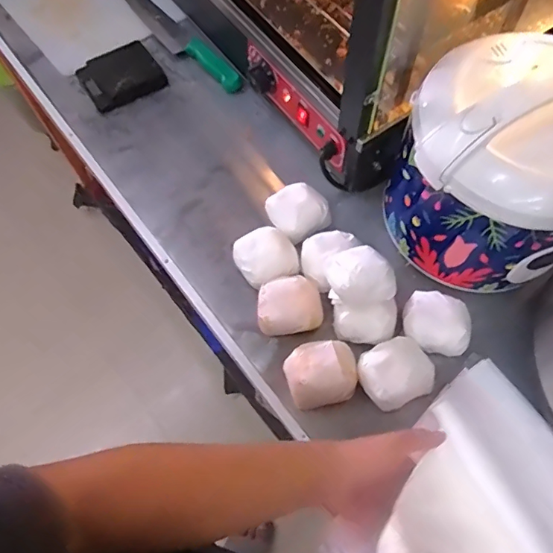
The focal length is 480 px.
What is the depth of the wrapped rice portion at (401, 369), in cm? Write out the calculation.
Opposite edges: (363, 389), (428, 357)
True size: about 9.0 cm
Apparent size = sqrt((428 - 363)^2 + (389 - 357)^2) = 72 px
Distance from the camera = focal length * true size / apparent size = 480 * 9.0 / 72 = 60.0 cm
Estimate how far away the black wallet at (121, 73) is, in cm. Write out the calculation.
Opposite edges: (85, 92), (156, 61)
True size: about 13.0 cm
Apparent size = sqrt((156 - 85)^2 + (92 - 61)^2) = 77 px
Distance from the camera = focal length * true size / apparent size = 480 * 13.0 / 77 = 81.0 cm
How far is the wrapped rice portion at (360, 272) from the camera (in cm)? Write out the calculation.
Opposite edges: (325, 275), (395, 275)
True size: about 8.6 cm
Apparent size = 395 - 325 = 70 px
Distance from the camera = focal length * true size / apparent size = 480 * 8.6 / 70 = 59.0 cm
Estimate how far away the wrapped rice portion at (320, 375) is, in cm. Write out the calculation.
Opposite edges: (284, 375), (357, 375)
True size: about 9.0 cm
Apparent size = 357 - 284 = 73 px
Distance from the camera = focal length * true size / apparent size = 480 * 9.0 / 73 = 59.2 cm
